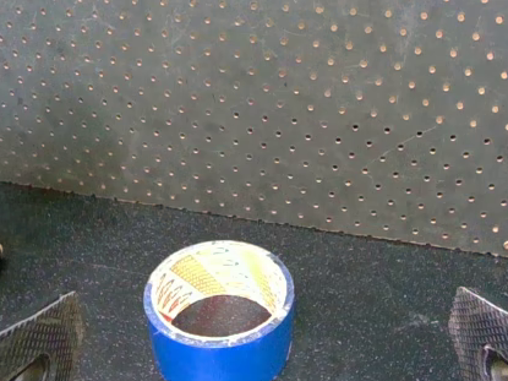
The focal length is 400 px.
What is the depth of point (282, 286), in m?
0.255
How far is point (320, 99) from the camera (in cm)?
33.0
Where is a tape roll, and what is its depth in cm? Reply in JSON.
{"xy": [222, 283], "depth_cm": 29.7}
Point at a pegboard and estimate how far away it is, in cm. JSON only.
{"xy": [420, 107], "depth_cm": 31.4}
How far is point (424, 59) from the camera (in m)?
0.299
